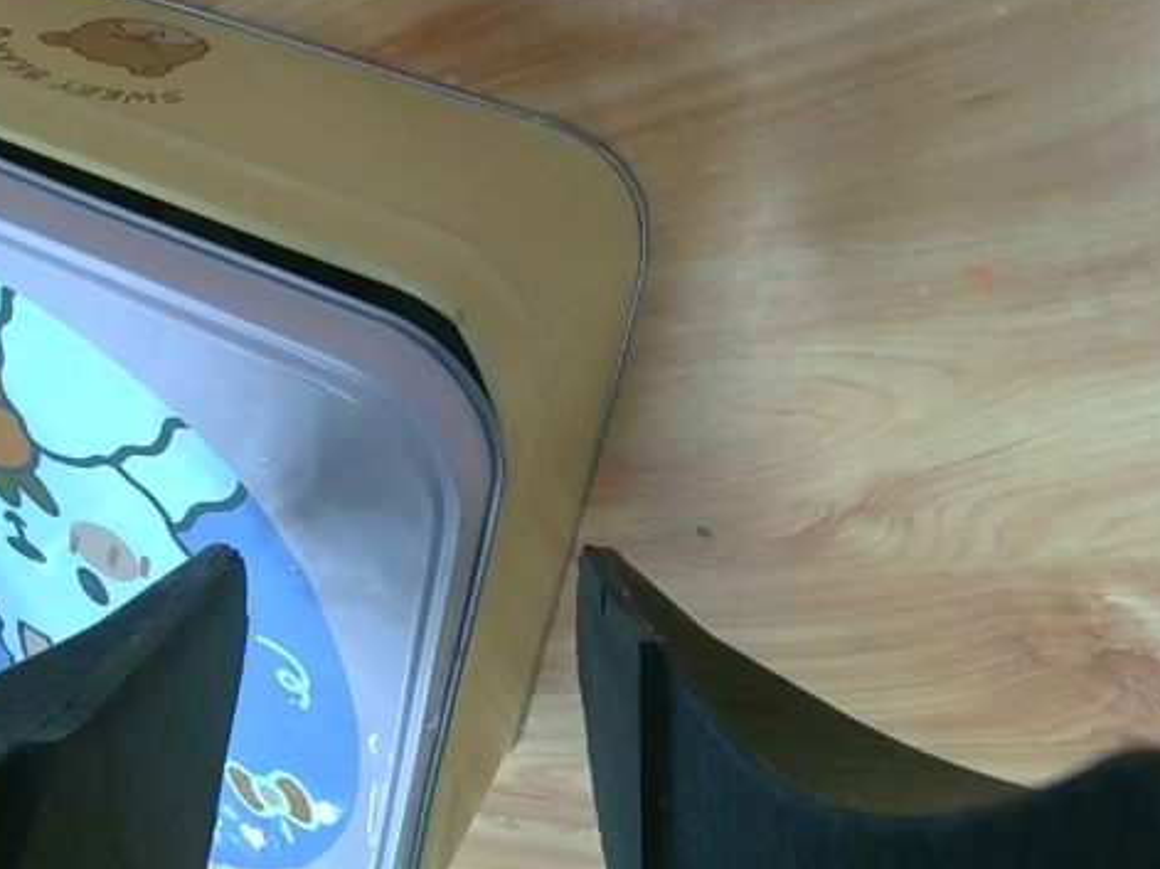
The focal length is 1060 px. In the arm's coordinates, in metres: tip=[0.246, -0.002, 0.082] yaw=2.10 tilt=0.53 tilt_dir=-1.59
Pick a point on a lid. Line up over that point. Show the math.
Lid: at (43, 400)
Where the gripper would land: (409, 571)
Offset right in the picture: about -0.062 m
Offset up in the picture: about 0.012 m
Picture right, in the arm's axes = (cos(yaw), sin(yaw)) = (cos(2.10), sin(2.10)) = (-0.505, 0.863)
Picture up, in the arm's axes = (-sin(yaw), cos(yaw)) = (-0.863, -0.505)
Move = offset right * picture right + offset up * picture up = -0.062 * (-0.505, 0.863) + 0.012 * (-0.863, -0.505) = (0.021, -0.060) m
Goal = tip + move = (0.246, -0.002) + (0.021, -0.060) = (0.267, -0.062) m
Length of the move = sqrt(0.021^2 + (-0.060)^2) = 0.064 m
Lined up to begin with (within 0.02 m)? 0.064 >= 0.02, so no
